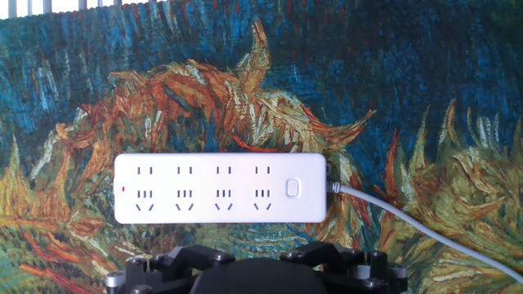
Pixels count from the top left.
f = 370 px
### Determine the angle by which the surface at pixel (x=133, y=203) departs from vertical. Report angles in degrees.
about 88 deg

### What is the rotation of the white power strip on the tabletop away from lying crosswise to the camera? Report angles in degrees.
about 0 deg

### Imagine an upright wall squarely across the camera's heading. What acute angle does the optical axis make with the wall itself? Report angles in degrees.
about 1 deg

